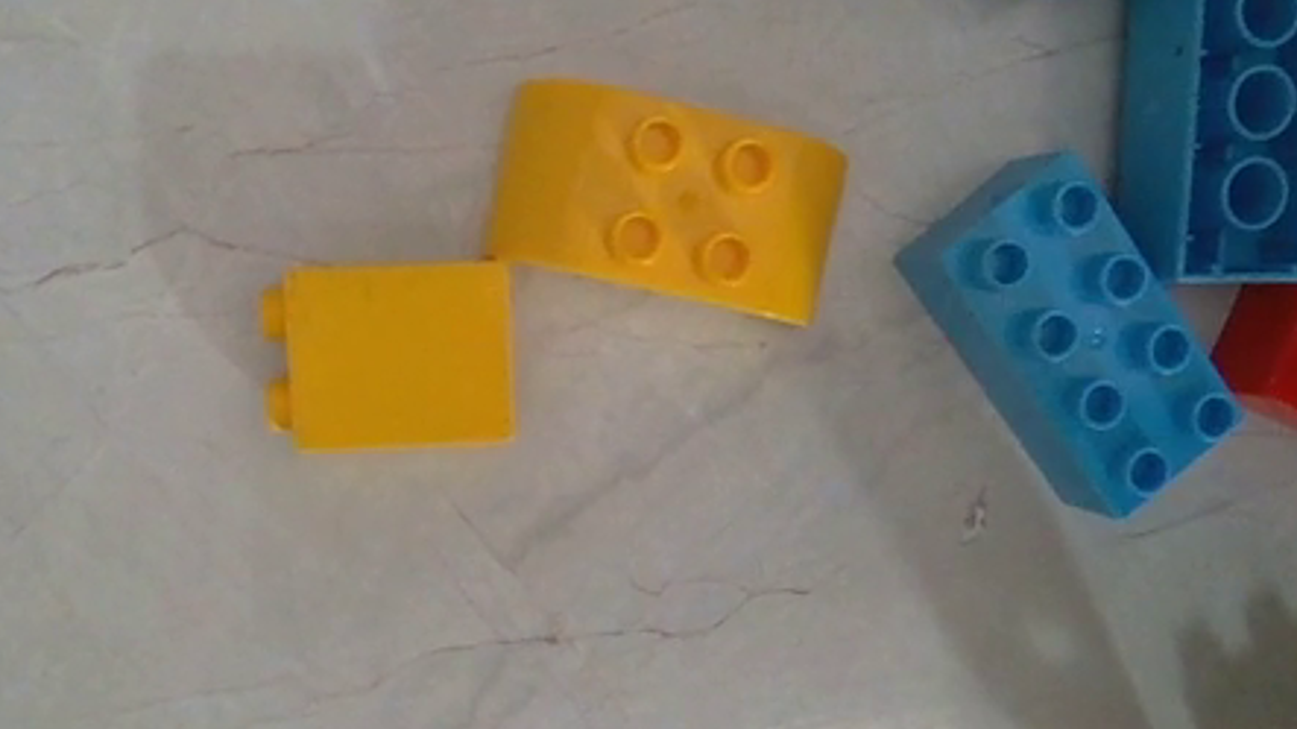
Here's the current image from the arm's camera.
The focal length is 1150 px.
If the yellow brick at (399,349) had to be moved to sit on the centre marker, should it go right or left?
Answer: right
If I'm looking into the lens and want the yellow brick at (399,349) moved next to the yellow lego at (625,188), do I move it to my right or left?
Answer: left
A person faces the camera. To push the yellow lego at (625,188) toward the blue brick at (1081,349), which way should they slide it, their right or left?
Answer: left
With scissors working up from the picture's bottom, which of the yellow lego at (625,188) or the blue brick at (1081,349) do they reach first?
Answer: the blue brick
